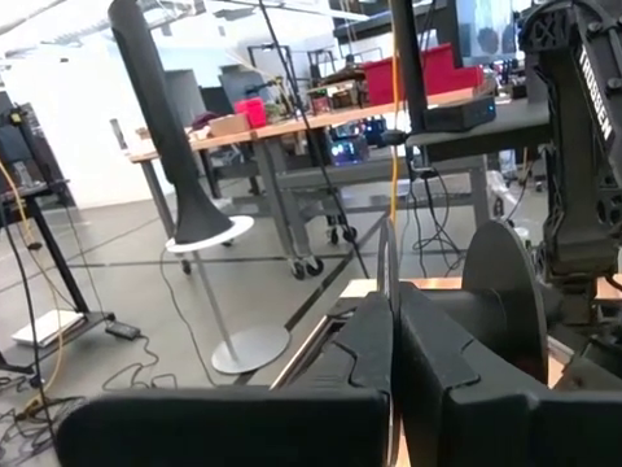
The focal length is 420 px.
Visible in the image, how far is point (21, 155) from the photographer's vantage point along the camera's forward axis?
7.337ft

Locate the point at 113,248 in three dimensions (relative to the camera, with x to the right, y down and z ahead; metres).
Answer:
(-1.902, 0.146, 4.255)

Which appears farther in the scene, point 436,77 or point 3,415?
point 3,415

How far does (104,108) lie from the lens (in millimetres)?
5354

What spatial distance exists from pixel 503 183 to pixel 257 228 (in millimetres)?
2377

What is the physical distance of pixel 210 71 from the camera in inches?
205.36

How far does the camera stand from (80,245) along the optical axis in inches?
175.47

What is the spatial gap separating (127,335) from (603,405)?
9.182 ft

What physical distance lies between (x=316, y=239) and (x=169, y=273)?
4.025ft

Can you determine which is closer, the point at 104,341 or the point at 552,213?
the point at 552,213

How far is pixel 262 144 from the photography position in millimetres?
2481

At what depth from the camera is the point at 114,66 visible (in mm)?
5255

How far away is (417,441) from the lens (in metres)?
0.074

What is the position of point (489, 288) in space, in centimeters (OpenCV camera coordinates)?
(6.0, 1.9, 13.6)

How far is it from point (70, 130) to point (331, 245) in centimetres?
406.0

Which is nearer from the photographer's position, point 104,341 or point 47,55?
point 104,341

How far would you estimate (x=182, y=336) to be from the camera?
243.4 centimetres

